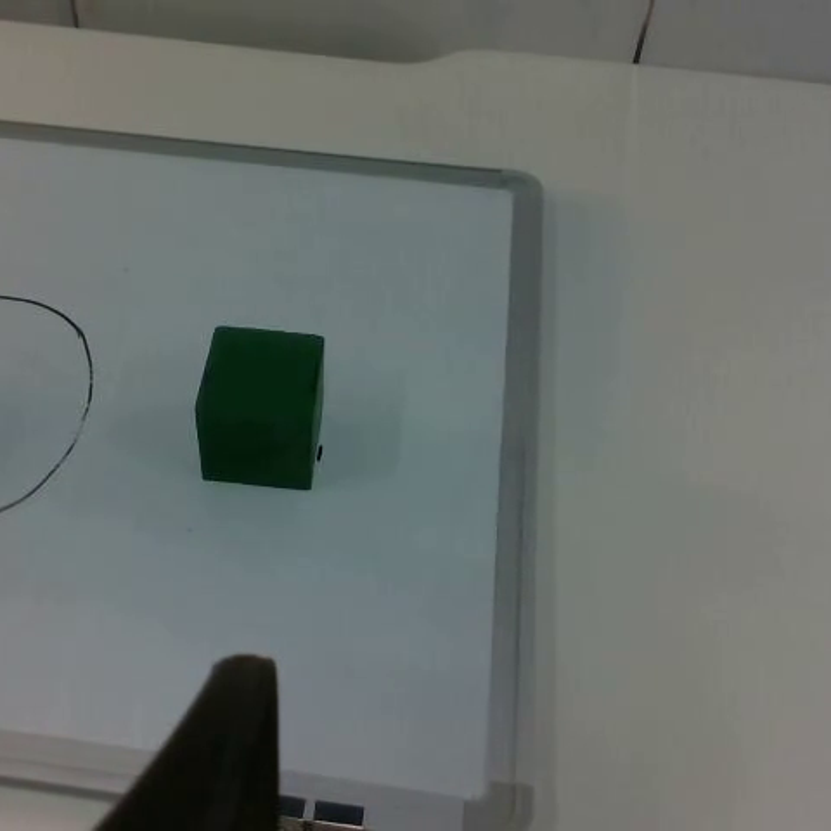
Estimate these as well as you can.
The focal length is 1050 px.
3 inches: is the green cube wider than that?
A. Yes
B. No
Answer: B
What's the camera's distance to the green cube?
A. 32 inches
B. 17 inches
C. 5 inches
D. 9 inches
Answer: B
